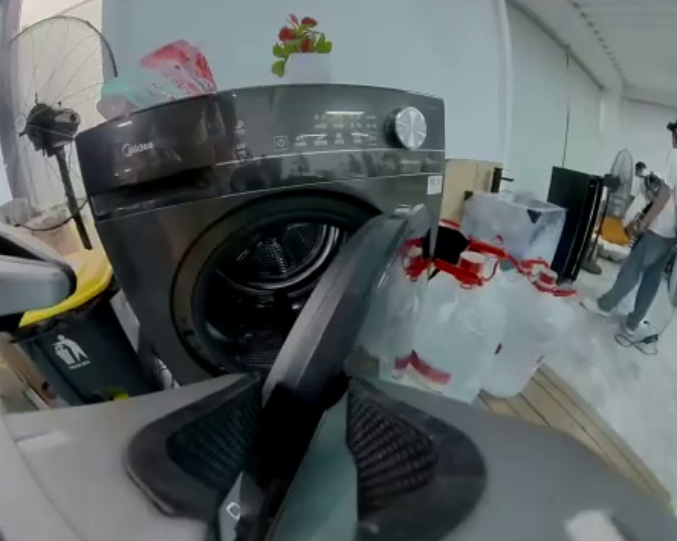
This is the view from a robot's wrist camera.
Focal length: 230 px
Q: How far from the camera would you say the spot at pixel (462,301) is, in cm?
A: Roughly 49.5 cm.
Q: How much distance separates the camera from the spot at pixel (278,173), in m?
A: Roughly 0.283 m.
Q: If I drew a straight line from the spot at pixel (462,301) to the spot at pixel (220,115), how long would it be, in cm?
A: Roughly 56.3 cm.
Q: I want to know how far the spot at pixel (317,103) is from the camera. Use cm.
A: Roughly 26.1 cm.
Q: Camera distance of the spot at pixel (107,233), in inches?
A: Roughly 9.2 in.
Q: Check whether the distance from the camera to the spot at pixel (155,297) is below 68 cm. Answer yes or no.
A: Yes.
